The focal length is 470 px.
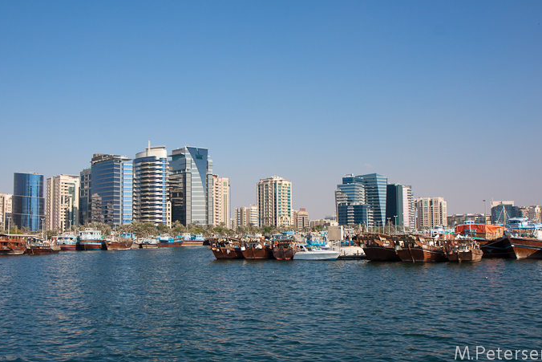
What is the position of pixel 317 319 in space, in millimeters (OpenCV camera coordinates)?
(3313, 9970, 33594)

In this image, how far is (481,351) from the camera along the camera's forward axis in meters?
24.8

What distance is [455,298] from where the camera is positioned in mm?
40858

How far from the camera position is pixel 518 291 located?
144 ft

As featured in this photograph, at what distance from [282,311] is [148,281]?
28.5 metres

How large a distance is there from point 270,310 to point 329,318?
5.70 meters

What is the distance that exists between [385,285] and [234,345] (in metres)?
26.9

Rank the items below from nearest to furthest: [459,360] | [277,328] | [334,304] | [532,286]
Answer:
[459,360], [277,328], [334,304], [532,286]

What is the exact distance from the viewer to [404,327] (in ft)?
101

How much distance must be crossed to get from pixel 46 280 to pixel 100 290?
15038 mm

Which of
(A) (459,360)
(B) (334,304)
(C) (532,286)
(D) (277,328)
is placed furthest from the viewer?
(C) (532,286)

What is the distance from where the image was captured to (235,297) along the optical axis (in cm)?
4475

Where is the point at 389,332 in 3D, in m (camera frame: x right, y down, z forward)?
(7.43, 9.53, 29.36)

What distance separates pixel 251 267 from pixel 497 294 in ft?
135

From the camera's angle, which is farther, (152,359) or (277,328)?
(277,328)

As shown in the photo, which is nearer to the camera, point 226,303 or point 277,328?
point 277,328

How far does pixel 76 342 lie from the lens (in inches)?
1118

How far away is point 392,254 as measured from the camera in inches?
3000

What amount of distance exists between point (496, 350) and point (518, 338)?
3.34m

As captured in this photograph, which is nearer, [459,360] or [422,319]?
[459,360]

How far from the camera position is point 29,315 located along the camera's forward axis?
1437 inches

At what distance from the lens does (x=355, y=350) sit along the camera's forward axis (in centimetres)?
2568

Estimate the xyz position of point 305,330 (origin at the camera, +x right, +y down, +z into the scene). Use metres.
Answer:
(2.22, 9.71, 30.45)
